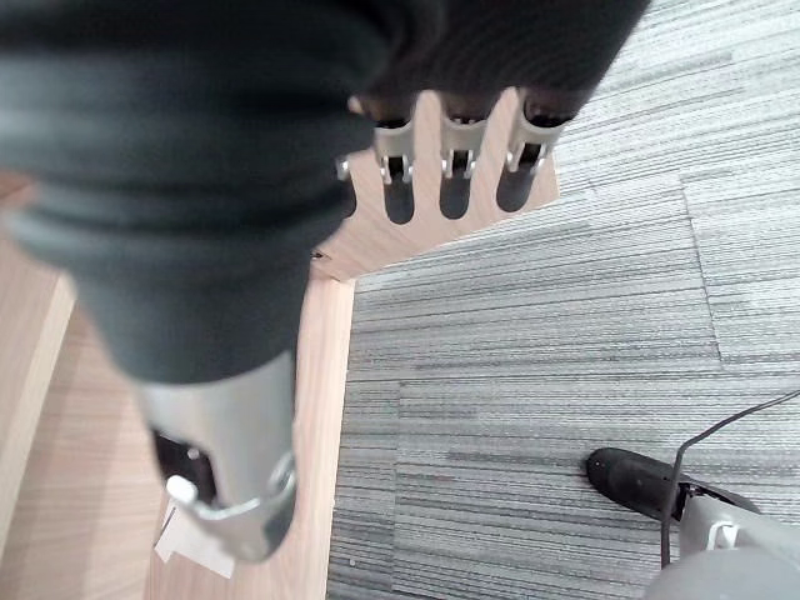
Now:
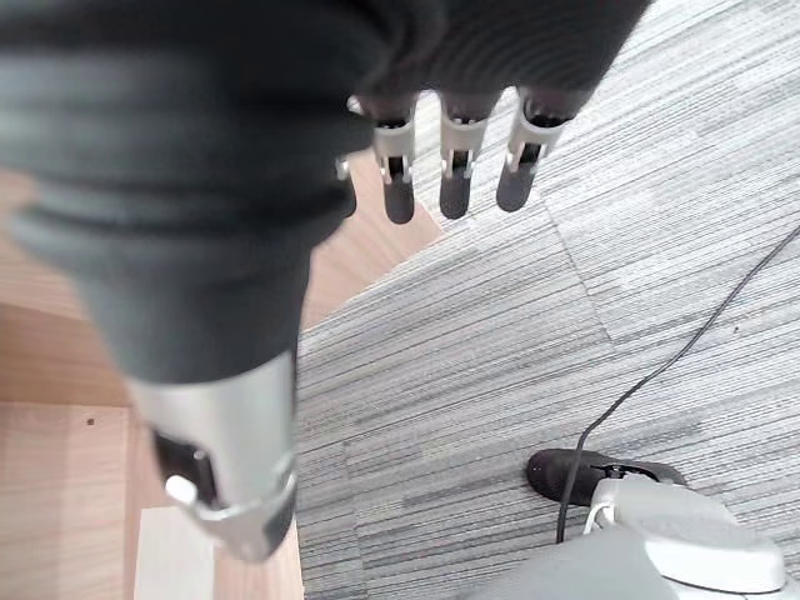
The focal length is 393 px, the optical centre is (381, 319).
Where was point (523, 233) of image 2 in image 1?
[647, 218]
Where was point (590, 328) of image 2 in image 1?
[700, 338]
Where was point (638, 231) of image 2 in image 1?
[785, 247]
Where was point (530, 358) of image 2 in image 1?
[620, 352]
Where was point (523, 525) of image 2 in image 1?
[567, 512]
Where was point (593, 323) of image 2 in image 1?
[704, 333]
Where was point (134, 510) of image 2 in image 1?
hidden
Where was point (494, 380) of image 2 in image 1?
[573, 364]
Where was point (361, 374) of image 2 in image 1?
[431, 323]
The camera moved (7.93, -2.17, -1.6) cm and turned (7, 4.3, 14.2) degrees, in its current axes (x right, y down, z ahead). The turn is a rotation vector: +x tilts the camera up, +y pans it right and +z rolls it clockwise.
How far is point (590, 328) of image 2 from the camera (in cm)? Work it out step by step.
Same point in image 1: (700, 338)
Lens distortion: small
With the camera's turn undone = (700, 338) rotated by (-7, -4.3, -14.2) degrees = (655, 312)
Disparity in x = 655 - 590 = 65 px
Pixels from centre = 655 - 381 = 274 px
Depth = (focal length × move right - pixels from centre × move ahead) / disparity = (393 × 7.93 - 274 × (-1.6)) / 65 = (3116.49 - (-438.4)) / 65 = 3554.89 / 65 = 54.7 cm
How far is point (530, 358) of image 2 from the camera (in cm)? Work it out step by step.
Same point in image 1: (620, 352)
Lens distortion: small
With the camera's turn undone = (620, 352) rotated by (-7, -4.3, -14.2) degrees = (590, 344)
Disparity in x = 590 - 530 = 60 px
Pixels from centre = 590 - 381 = 209 px
Depth = (focal length × move right - pixels from centre × move ahead) / disparity = (393 × 7.93 - 209 × (-1.6)) / 60 = (3116.49 - (-334.4)) / 60 = 3450.89 / 60 = 57.5 cm
